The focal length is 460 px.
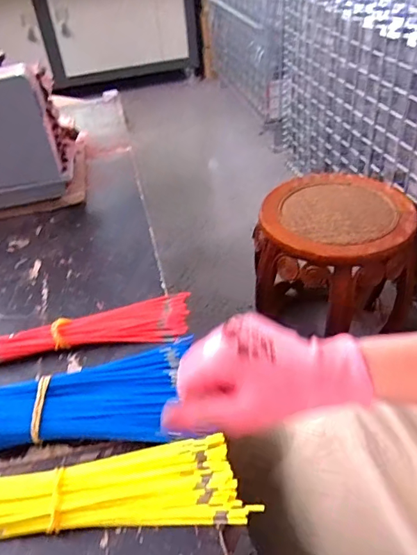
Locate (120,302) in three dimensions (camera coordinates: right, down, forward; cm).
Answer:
(-11.0, 3.1, 56.5)

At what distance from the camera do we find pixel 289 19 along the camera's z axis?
1.359 meters

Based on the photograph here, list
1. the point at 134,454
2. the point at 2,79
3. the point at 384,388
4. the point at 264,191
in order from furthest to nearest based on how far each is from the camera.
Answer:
the point at 264,191 → the point at 2,79 → the point at 134,454 → the point at 384,388

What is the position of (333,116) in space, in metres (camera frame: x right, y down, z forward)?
(0.333, -0.432, 1.244)

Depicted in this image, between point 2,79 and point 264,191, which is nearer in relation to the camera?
point 2,79

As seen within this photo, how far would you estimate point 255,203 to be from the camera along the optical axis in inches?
66.74

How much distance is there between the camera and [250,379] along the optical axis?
323mm

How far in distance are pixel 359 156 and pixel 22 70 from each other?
2.733 ft

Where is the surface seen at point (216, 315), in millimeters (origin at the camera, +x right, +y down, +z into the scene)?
(20, 108, 1279)

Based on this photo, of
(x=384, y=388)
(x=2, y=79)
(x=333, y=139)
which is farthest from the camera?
(x=333, y=139)

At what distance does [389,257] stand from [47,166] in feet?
2.093

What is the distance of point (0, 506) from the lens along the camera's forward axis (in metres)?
0.361

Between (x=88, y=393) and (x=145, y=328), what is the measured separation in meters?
0.107

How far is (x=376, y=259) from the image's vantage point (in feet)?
2.907

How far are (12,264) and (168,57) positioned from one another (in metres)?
2.378

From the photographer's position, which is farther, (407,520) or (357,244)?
(357,244)

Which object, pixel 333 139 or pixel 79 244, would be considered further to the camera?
pixel 333 139

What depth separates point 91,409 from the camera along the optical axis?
0.420 metres

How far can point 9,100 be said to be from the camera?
2.053 ft

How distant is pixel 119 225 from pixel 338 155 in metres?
0.820

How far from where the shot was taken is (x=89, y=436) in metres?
0.411

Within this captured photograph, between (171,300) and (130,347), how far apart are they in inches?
2.95

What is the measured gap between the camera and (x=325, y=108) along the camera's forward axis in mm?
1280
